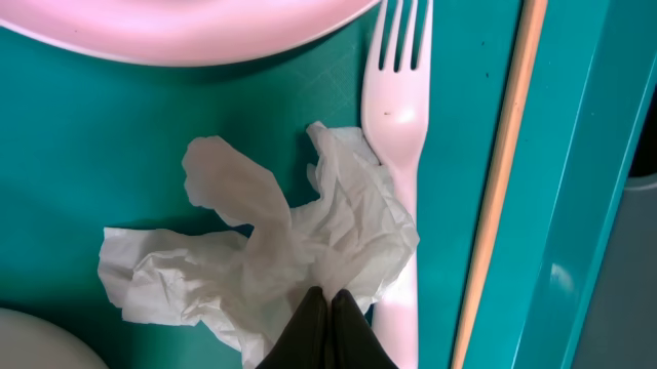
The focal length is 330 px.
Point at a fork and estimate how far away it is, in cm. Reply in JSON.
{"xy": [395, 88], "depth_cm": 11.6}
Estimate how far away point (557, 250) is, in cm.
14.8
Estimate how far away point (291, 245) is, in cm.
10.3
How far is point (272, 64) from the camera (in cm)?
11.3
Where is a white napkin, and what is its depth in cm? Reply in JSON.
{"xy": [220, 278], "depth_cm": 10.9}
